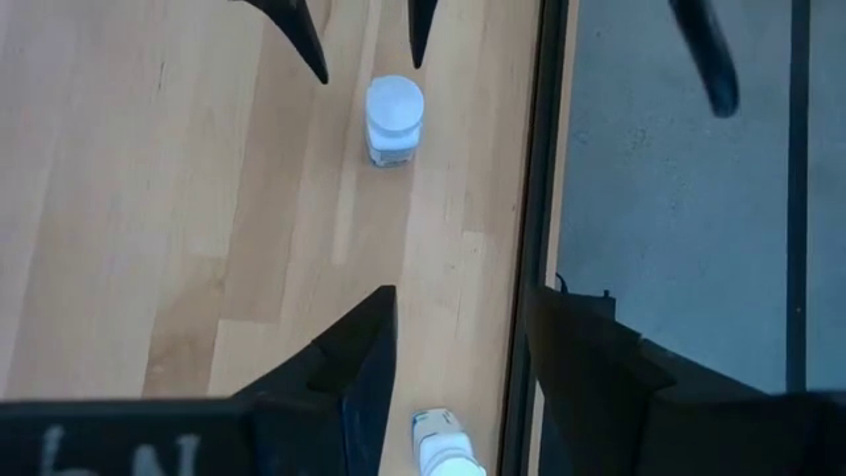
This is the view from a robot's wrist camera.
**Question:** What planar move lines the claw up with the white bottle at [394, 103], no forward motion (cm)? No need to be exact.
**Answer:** left by 3 cm / up by 4 cm

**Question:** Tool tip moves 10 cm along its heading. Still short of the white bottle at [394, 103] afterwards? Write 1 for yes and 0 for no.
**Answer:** 1

